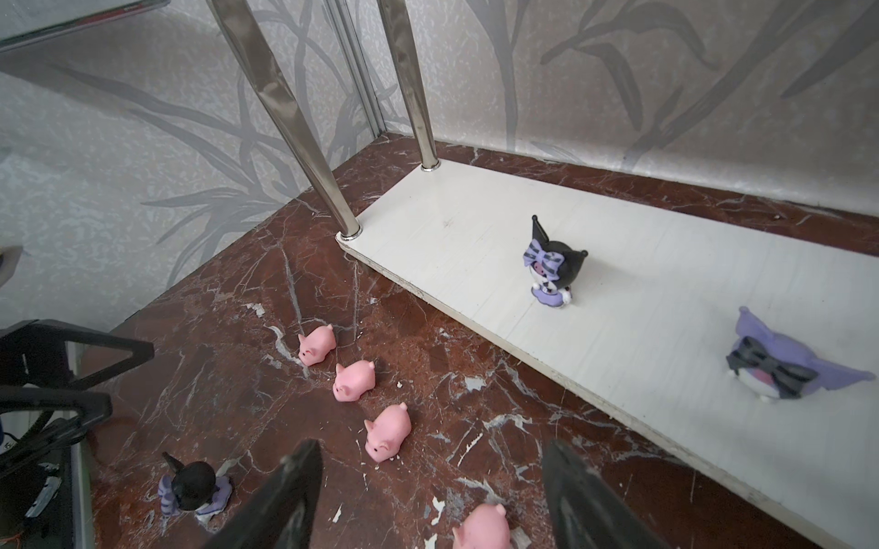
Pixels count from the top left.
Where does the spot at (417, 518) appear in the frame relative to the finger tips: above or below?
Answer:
below
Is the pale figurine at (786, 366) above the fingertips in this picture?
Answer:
yes
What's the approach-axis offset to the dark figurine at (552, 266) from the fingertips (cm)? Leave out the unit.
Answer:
13.9
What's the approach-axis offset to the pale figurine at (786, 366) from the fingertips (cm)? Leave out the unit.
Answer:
6.2
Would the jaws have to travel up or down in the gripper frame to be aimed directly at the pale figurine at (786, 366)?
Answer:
down
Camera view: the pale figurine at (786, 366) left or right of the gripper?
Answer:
right
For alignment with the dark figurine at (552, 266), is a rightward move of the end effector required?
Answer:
yes
